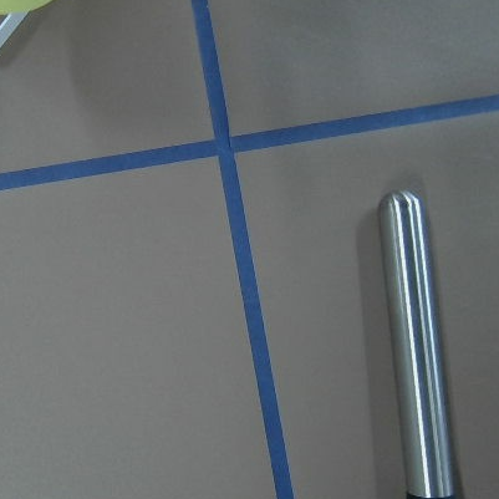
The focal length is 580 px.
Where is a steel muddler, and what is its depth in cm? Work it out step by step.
Pixel: (421, 386)
Endpoints: (396, 380), (443, 375)
Apparent size = sqrt((443 - 396)**2 + (380 - 375)**2) = 47 px
True size ~ 2.7 cm
Depth = focal length * true size / apparent size = 580 * 2.7 / 47 = 33.3 cm
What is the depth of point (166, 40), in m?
0.343
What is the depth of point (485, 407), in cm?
34.7
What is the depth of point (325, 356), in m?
0.343
